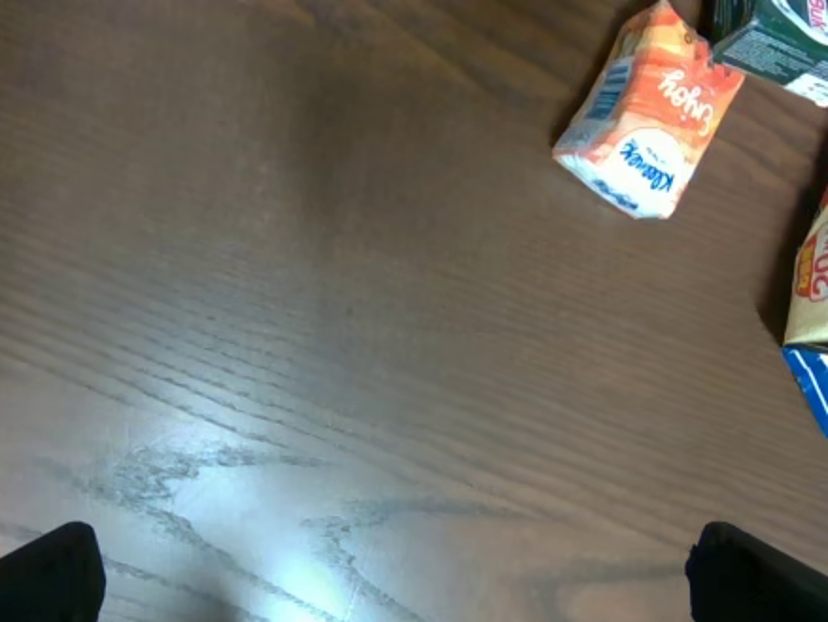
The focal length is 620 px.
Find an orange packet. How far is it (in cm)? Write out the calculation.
Position in the image: (632, 144)
Edges: (597, 79), (707, 141)
Span in pixels = √((707 − 597)² + (141 − 79)²) = 126 px
Physical span ≈ 5.2 cm
Distance = focal length × physical span / span in pixels = 620 × 5.2 / 126 = 25.6 cm
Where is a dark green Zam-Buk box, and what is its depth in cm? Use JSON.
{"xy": [798, 44], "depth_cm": 23.7}
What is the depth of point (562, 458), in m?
0.301
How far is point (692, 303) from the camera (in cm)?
29.6
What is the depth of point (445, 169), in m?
0.272
